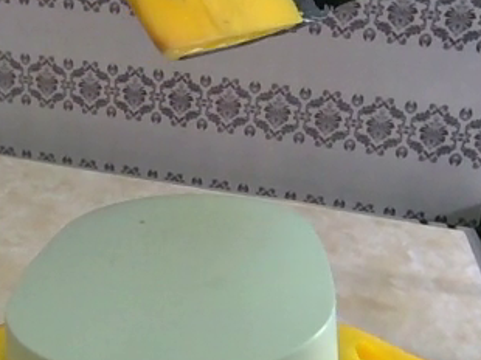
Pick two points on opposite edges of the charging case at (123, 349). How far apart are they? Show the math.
Actual size ≈ 4.0 cm
Endpoints: (5, 349), (339, 349)
Size in pixels = 339 − 5 = 334 px
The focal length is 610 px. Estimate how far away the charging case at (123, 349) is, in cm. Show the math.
Distance from the camera = focal length × actual size / size in pixels = 610 × 4.0 / 334 = 7.3 cm
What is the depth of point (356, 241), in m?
0.60
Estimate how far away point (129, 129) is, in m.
0.79
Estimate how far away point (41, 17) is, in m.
0.77
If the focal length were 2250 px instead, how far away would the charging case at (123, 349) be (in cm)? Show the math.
Distance from the camera = focal length × actual size / size in pixels = 2250 × 4.0 / 334 = 26.9 cm
